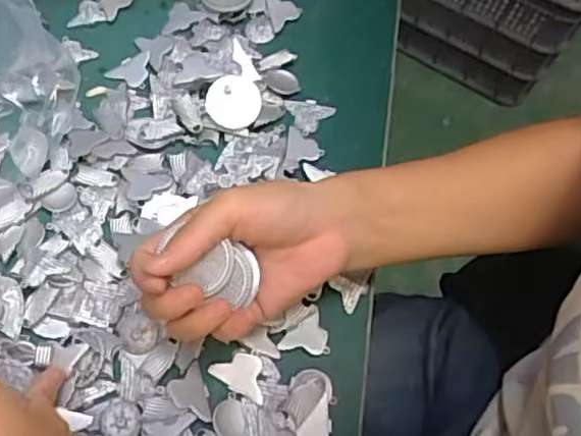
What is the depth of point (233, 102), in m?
0.451
